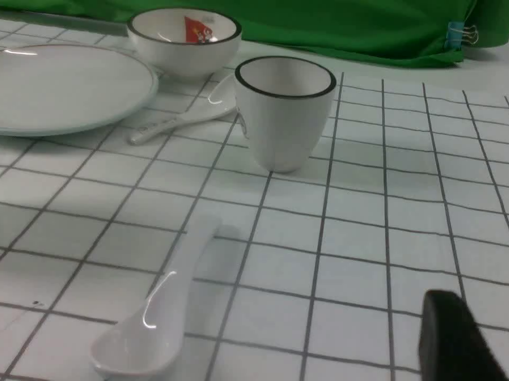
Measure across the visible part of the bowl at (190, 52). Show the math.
Physical size ≈ 10.5 cm
Opposite edges: (132, 43), (239, 43)
Size in pixels = 239 - 132 = 107 px
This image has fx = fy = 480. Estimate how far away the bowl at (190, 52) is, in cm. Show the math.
Distance = focal length * physical size / size in pixels = 480 * 10.5 / 107 = 47.1 cm
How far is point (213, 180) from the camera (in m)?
0.386
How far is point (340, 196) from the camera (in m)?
0.388
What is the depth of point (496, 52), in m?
0.712
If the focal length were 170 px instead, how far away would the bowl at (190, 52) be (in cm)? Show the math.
Distance = focal length * physical size / size in pixels = 170 * 10.5 / 107 = 16.7 cm
